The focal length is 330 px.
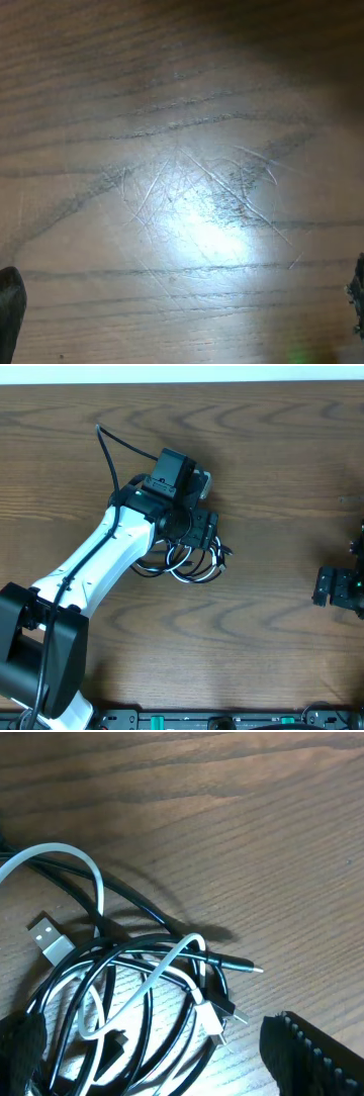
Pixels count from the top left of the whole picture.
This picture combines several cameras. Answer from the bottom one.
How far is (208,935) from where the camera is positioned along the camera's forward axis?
0.19 meters

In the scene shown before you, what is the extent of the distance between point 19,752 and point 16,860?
52mm

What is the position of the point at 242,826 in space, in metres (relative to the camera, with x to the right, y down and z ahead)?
(0.035, -0.051, 0.194)

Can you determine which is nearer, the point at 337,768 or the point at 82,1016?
the point at 82,1016

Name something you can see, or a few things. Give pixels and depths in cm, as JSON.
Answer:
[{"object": "dark brown wooden table", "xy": [355, 853], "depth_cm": 22.3}, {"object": "flat silver USB plug", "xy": [48, 937], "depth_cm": 15.9}]

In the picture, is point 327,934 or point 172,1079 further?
point 327,934

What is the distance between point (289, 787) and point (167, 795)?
7.7cm

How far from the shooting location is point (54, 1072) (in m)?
0.16

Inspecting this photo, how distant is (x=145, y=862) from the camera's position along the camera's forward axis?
0.18 metres

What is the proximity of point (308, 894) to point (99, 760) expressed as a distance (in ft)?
0.48

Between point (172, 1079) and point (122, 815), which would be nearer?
point (122, 815)

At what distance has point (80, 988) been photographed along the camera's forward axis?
15.4 cm

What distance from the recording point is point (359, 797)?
220 millimetres

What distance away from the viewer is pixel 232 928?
0.648 ft

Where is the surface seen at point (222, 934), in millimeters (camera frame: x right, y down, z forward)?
(23, 12, 195)

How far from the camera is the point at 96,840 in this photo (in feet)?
0.55

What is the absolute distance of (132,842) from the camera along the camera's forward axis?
0.567 feet

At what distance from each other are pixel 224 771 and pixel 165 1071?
175mm
